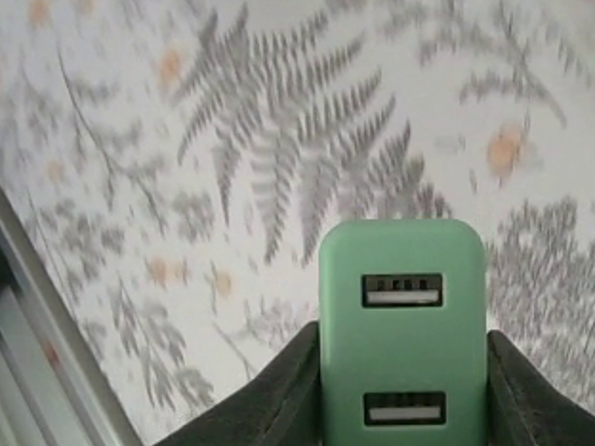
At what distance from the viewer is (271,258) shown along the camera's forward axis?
322 mm

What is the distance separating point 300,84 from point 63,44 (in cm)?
16.8

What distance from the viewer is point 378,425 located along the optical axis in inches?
4.47

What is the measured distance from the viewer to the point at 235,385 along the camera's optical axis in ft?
1.085

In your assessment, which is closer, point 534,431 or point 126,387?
point 534,431

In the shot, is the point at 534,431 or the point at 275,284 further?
the point at 275,284

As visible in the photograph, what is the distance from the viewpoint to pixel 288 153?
0.321 m

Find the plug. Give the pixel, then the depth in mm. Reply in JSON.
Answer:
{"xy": [403, 345], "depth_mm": 113}

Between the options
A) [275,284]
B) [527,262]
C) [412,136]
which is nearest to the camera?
[527,262]

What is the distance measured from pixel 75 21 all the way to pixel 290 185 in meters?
0.178

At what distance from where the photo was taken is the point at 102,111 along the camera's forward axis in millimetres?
402

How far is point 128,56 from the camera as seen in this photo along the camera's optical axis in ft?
1.286

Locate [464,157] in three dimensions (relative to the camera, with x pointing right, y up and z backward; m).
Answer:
(0.061, 0.024, -0.268)

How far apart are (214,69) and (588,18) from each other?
187 mm

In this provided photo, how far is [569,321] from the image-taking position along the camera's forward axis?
23.8 centimetres

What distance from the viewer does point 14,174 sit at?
44.7 cm

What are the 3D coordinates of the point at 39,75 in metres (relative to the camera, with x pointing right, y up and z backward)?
(-0.139, 0.081, -0.439)

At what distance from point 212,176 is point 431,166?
11.3cm
